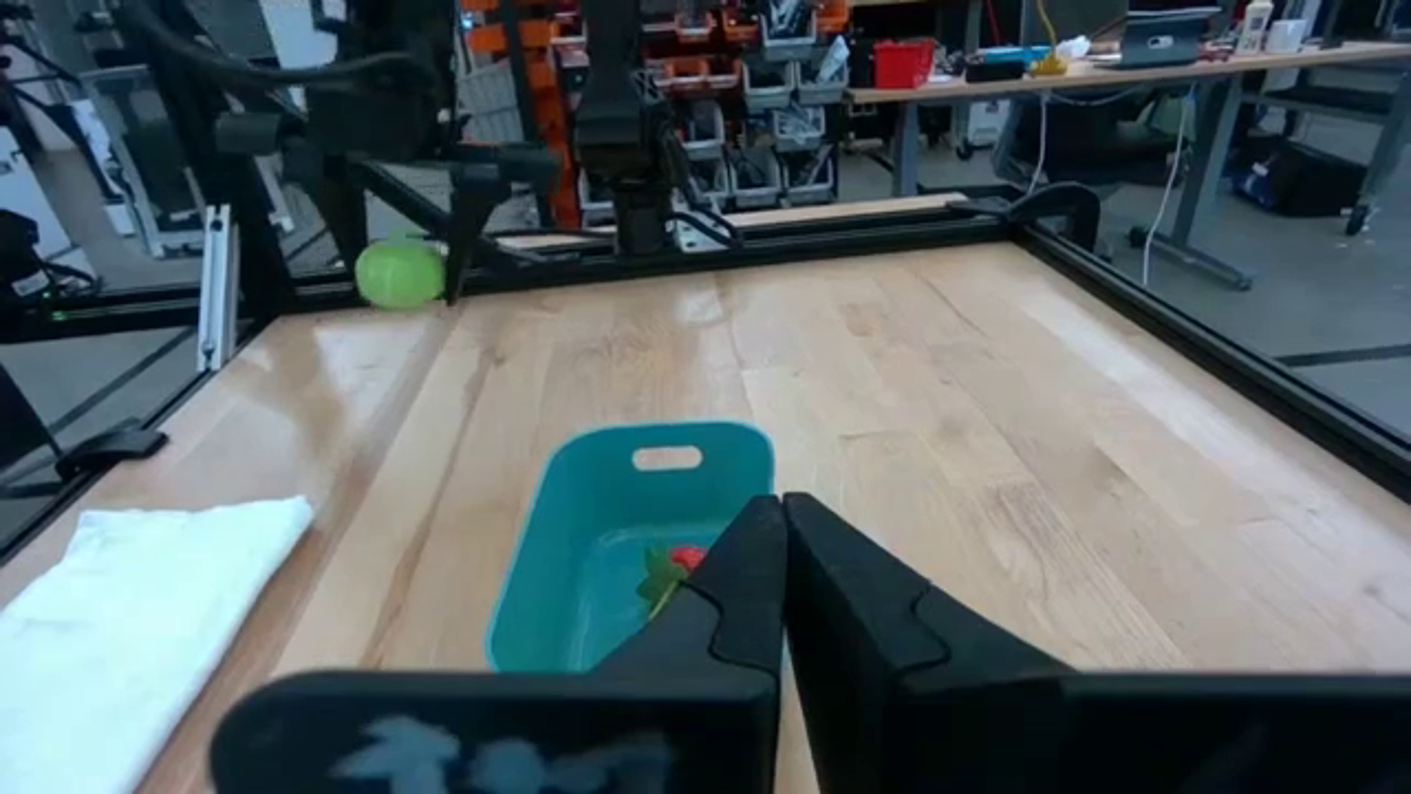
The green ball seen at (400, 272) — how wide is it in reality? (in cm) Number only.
5.0
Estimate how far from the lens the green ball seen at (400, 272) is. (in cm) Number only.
42.5
